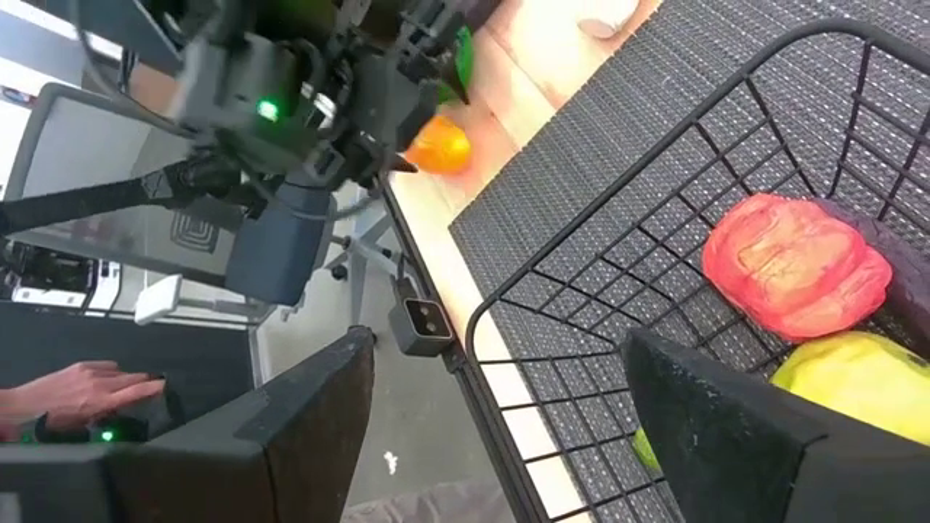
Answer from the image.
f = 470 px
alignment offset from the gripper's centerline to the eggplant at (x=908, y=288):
right: 19.9 cm, then down: 3.1 cm
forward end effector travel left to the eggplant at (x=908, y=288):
10.5 cm
